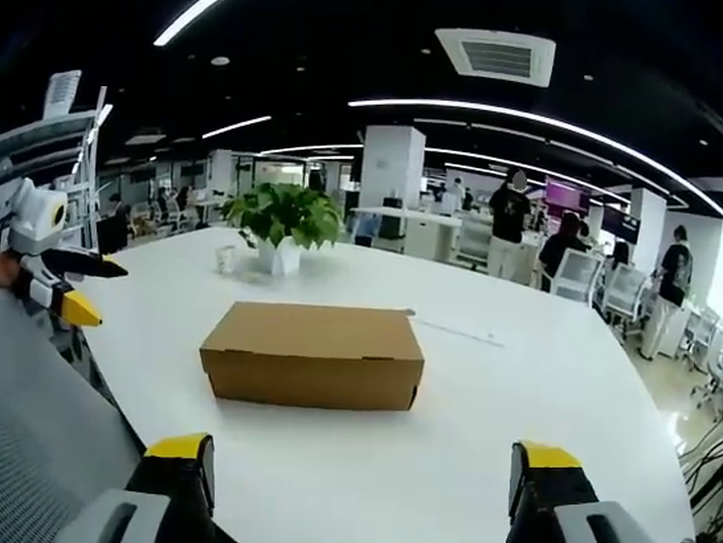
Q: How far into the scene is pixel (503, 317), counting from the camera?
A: 71.0 centimetres
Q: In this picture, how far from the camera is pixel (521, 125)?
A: 411.8 centimetres
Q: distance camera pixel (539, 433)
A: 30.3 centimetres
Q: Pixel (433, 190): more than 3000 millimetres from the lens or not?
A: yes
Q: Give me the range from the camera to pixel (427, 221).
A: 328.7 centimetres
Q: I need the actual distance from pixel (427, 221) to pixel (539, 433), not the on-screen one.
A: 314.2 centimetres
